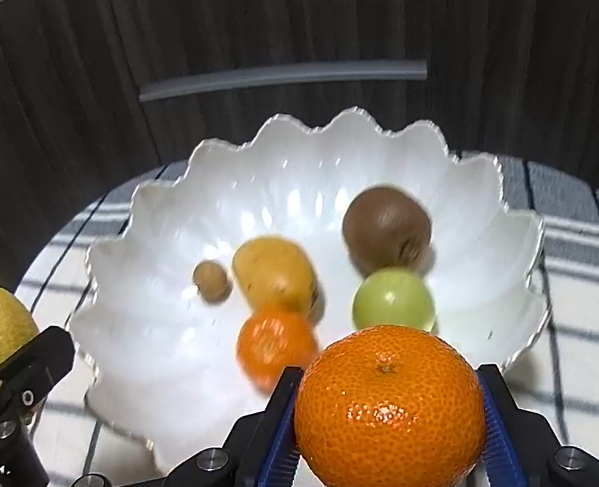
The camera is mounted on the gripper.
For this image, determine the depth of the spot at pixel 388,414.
83 mm.
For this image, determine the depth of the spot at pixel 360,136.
335 mm.
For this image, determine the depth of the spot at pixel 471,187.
274 mm.
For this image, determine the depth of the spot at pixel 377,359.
95 mm.
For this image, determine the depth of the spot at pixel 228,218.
346 mm.
